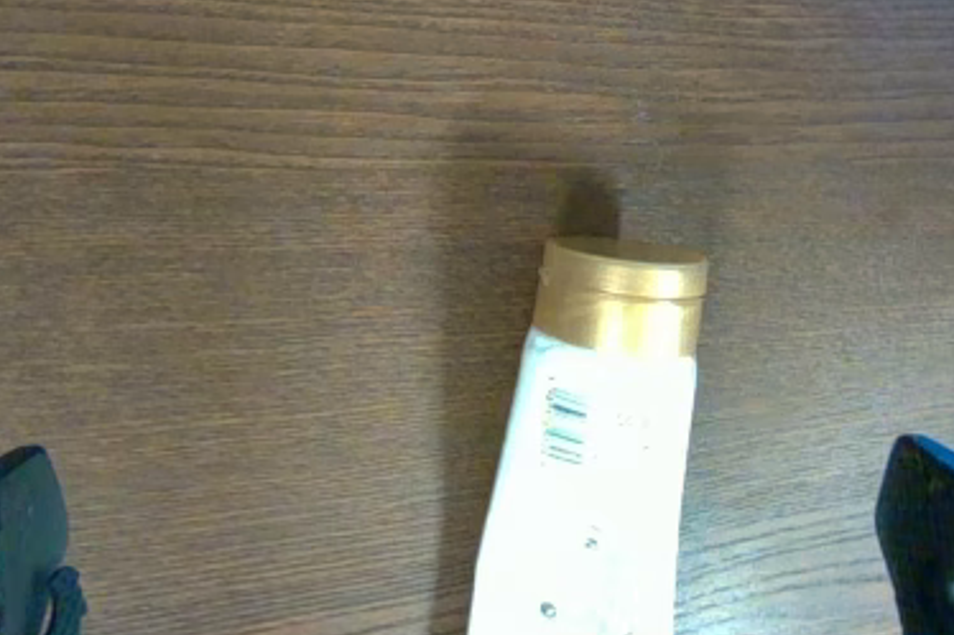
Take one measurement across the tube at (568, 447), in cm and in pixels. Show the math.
Actual size ≈ 5.1 cm
Edges: (506, 442), (684, 458)
Apparent size = √((684 - 506)² + (458 - 442)²) = 179 px
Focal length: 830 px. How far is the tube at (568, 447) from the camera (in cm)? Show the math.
Distance from the camera = focal length · actual size / apparent size = 830 · 5.1 / 179 = 23.6 cm
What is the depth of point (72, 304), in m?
0.23
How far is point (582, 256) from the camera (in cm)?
23.0
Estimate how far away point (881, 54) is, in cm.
29.4
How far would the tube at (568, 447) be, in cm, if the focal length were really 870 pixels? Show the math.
Distance from the camera = focal length · actual size / apparent size = 870 · 5.1 / 179 = 24.8 cm
